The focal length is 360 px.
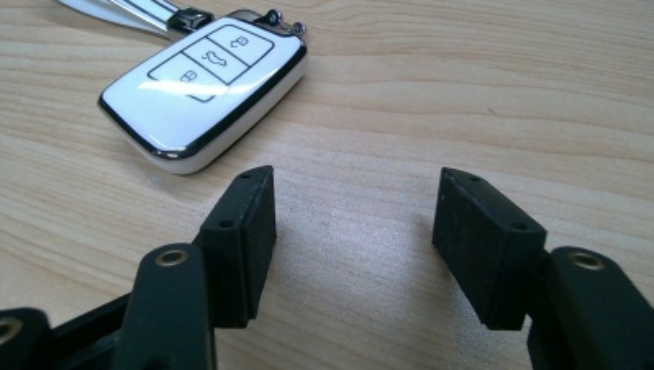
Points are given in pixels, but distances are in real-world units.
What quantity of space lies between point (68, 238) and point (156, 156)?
3.8cm

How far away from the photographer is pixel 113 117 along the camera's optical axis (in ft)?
0.36

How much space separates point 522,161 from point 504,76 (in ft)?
0.14

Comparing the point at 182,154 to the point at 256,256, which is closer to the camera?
the point at 256,256

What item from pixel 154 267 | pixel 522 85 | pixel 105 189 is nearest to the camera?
pixel 154 267

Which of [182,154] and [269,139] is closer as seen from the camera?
[182,154]

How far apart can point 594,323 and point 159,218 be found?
0.11m

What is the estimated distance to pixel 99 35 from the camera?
0.15 meters

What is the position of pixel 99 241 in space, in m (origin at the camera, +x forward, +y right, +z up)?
(0.108, -0.069, -0.017)

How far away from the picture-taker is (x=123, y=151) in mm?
124

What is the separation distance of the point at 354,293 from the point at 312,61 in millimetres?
95

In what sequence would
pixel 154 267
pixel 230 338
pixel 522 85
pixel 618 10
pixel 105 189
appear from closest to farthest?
pixel 154 267, pixel 230 338, pixel 105 189, pixel 522 85, pixel 618 10

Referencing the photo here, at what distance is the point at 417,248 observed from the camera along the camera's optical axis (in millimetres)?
108

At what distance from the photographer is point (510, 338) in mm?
96

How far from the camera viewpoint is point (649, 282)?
0.10 metres

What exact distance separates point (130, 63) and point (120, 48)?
1.1 cm

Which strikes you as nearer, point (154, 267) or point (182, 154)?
point (154, 267)

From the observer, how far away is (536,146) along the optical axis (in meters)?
0.13

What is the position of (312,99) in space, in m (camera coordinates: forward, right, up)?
(0.136, -0.006, 0.033)

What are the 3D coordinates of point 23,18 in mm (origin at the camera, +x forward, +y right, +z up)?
(159, -136, 75)

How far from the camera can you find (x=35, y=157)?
12.2 centimetres

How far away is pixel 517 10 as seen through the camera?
16.5 cm

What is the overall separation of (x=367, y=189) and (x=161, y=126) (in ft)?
0.22
